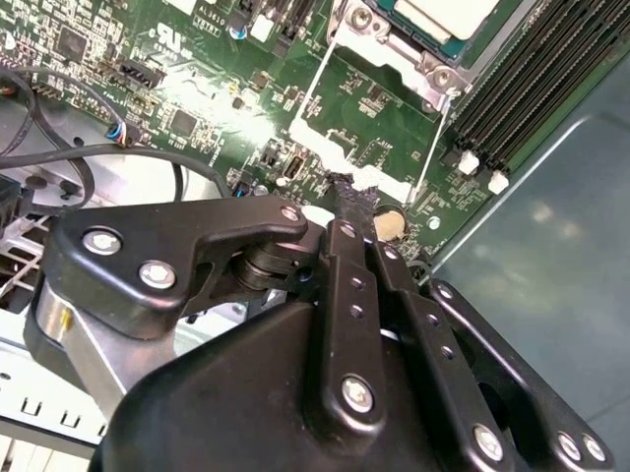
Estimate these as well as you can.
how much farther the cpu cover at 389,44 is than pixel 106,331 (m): 0.104
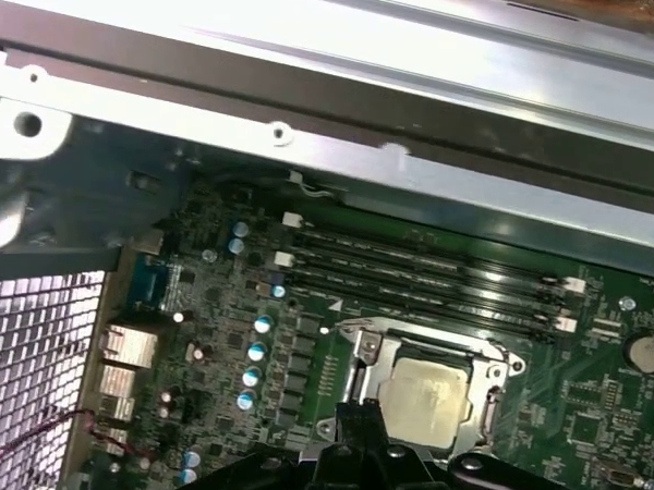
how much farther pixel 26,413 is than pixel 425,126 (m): 0.079
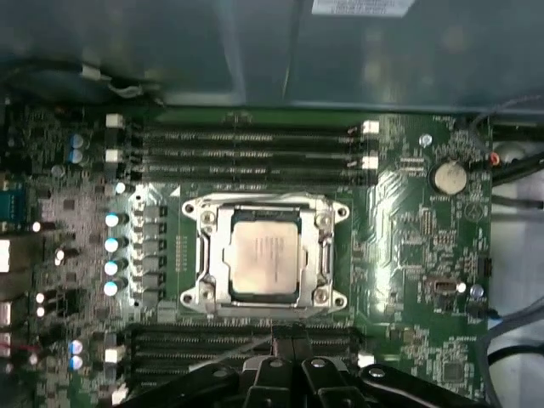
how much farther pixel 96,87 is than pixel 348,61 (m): 0.038
